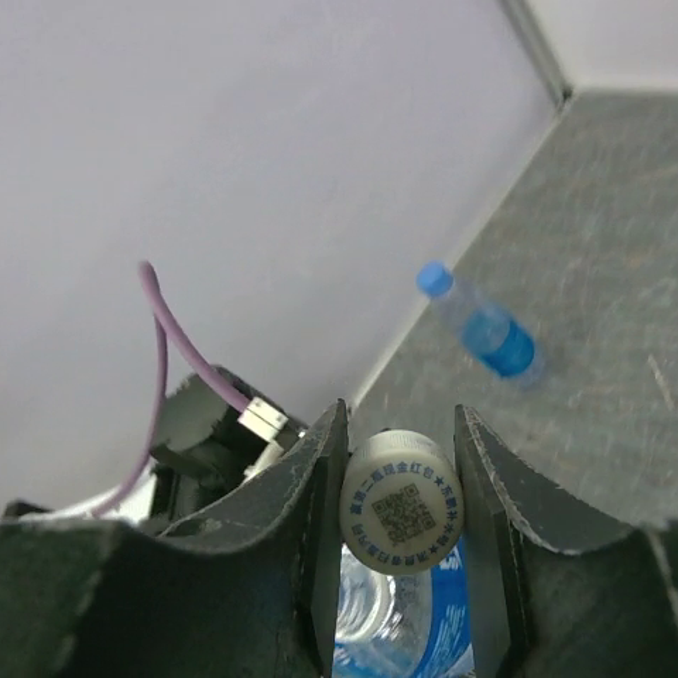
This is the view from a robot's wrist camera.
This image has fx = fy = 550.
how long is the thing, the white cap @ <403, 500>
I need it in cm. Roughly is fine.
3 cm
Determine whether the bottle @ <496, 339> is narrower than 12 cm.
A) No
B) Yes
B) Yes
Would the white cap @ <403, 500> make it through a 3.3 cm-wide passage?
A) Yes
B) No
A) Yes
